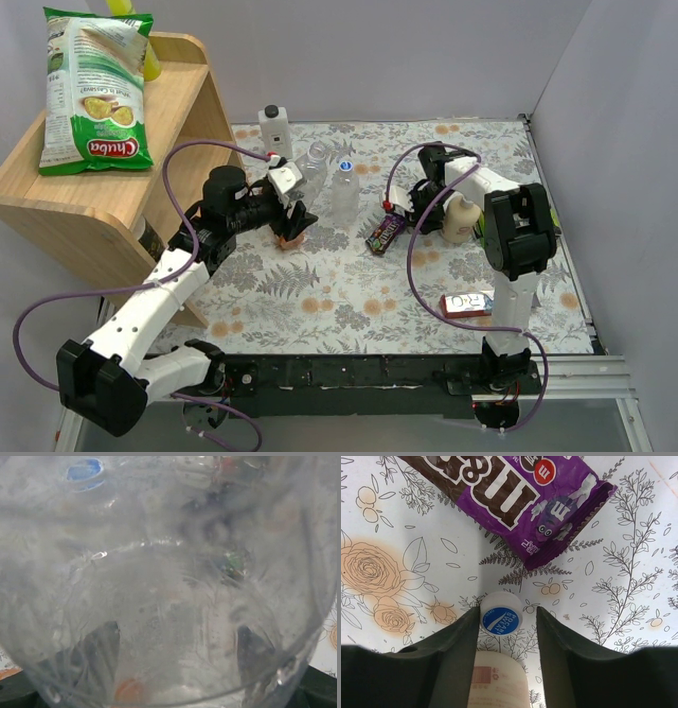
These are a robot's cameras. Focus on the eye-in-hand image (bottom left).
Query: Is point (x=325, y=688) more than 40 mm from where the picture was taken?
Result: yes
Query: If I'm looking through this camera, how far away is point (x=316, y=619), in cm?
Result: 37.4 cm
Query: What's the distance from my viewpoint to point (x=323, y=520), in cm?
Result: 42.5 cm
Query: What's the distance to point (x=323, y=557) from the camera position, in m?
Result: 0.412 m
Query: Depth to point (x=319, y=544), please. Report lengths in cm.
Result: 41.5 cm
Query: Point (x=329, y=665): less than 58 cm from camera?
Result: yes
